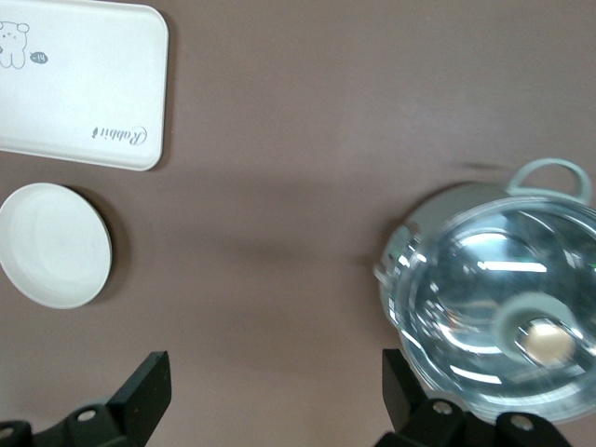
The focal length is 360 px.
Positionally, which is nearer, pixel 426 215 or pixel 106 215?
pixel 426 215

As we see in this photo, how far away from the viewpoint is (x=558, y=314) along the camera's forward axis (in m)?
0.32

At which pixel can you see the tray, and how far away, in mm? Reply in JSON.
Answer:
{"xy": [85, 85], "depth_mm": 514}

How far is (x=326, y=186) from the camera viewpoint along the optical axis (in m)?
0.49

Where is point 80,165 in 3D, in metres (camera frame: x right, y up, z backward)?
(-0.333, 0.091, -0.542)

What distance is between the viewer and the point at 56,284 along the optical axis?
58.8 cm

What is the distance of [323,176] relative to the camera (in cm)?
49.1

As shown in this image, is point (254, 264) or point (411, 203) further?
point (254, 264)

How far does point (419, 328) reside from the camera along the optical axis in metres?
0.40

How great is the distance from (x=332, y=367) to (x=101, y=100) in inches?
20.44

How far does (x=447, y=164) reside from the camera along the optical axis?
46.4cm

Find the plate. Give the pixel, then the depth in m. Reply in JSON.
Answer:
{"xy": [54, 243], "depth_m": 0.575}

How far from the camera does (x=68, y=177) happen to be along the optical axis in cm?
54.9

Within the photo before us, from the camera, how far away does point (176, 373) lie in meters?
0.59

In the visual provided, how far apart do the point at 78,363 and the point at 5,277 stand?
19.1 centimetres

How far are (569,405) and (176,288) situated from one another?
516 mm

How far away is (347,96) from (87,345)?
0.58 meters

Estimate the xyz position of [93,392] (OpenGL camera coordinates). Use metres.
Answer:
(-0.360, -0.292, -0.621)

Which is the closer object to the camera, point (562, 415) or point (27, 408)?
point (562, 415)
